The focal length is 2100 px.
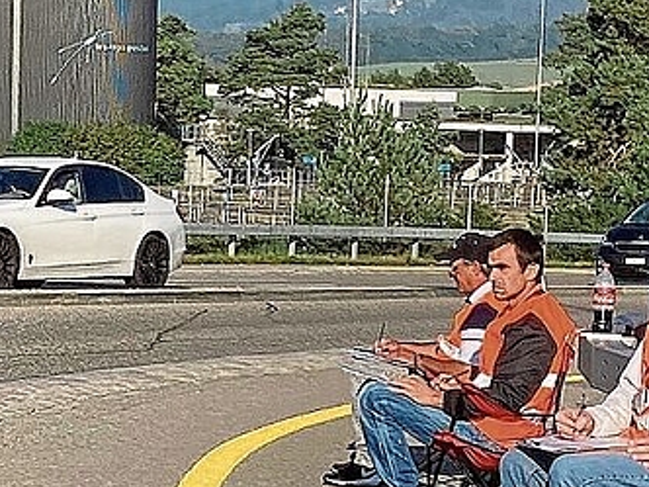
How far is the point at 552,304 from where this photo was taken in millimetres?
8734

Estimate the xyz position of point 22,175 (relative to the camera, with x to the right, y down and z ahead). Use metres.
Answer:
(-3.26, -0.74, 22.58)

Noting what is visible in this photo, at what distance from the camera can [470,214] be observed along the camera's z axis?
154 ft

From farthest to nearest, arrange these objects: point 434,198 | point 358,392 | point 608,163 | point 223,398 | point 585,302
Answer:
point 608,163 > point 434,198 > point 585,302 > point 223,398 > point 358,392

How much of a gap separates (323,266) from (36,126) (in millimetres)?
38140

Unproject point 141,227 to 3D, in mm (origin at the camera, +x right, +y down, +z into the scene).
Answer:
(-2047, -176, 23488)

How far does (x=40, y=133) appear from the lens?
7036 cm

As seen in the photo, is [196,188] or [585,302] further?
[196,188]

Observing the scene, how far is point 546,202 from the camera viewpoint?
2210 inches

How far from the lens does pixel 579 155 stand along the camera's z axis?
7625 centimetres

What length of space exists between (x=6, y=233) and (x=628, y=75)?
54.2 metres

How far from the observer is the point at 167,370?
50.2 feet

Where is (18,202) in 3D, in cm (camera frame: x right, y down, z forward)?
(-321, -43, 2196)

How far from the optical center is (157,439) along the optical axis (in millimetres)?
11600

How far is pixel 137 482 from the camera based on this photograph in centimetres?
1009

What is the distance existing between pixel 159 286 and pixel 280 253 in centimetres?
1732

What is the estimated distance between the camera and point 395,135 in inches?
1860

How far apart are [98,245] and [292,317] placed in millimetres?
2912

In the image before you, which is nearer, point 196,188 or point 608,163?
point 196,188

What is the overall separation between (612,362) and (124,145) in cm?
6024

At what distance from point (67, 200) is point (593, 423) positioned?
1523cm

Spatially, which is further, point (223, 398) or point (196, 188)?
point (196, 188)

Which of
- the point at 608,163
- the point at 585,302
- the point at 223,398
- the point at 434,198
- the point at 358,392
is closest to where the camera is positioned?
the point at 358,392
